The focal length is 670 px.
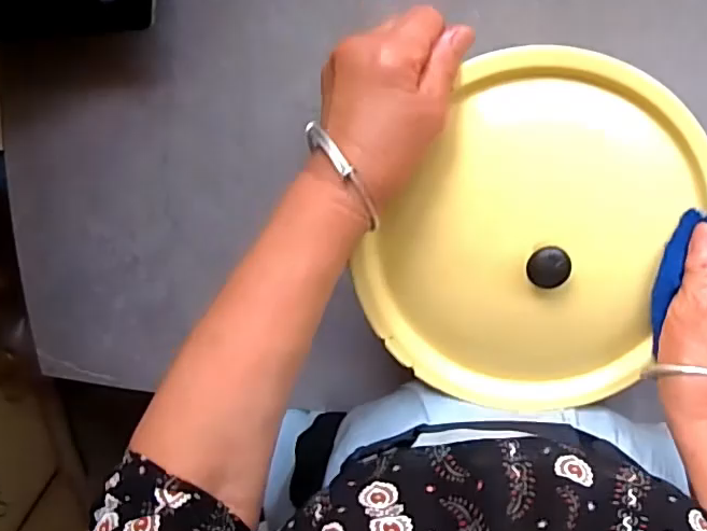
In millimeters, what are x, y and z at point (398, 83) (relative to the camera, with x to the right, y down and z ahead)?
(20, -88, 317)

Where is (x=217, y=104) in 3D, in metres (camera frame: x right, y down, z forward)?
(-0.109, -0.120, 0.498)

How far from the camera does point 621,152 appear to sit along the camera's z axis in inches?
13.87

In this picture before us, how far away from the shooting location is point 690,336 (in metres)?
0.344

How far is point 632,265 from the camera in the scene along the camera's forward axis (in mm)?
372

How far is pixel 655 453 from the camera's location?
1.358ft

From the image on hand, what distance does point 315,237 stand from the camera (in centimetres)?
33.1

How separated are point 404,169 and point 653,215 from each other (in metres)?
0.153

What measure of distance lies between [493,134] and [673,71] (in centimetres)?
18.2

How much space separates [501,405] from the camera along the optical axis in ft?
1.412

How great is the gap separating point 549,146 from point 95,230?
401mm

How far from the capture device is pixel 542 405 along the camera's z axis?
422 millimetres

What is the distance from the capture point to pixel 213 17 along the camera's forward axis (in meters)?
0.475

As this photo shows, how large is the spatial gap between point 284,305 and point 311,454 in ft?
0.615

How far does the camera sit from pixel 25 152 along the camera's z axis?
1.780 feet

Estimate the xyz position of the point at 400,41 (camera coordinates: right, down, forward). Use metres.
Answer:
(0.021, -0.112, 0.322)
